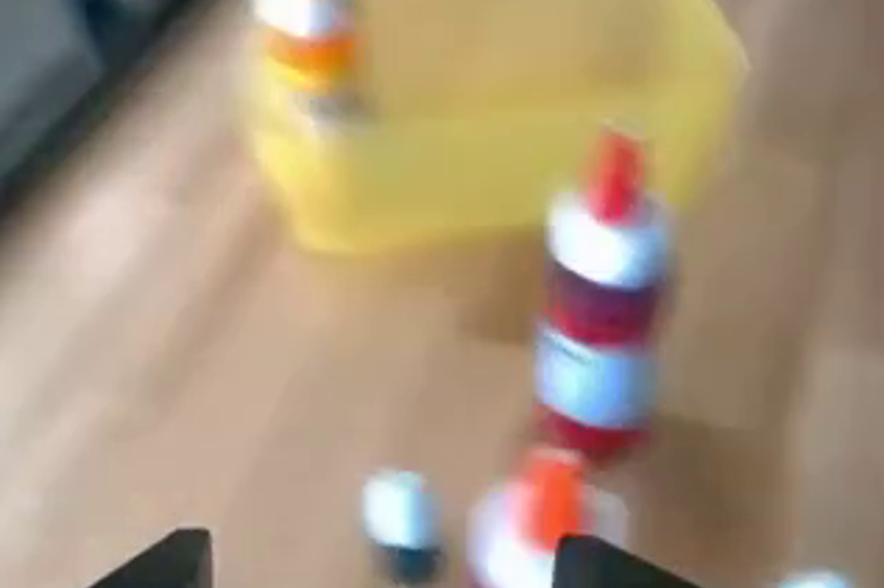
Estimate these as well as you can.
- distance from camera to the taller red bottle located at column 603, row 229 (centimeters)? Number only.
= 24.5
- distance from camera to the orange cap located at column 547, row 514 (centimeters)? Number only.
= 18.4
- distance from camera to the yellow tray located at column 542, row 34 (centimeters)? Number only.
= 44.0
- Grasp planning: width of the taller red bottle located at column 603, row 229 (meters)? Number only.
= 0.031
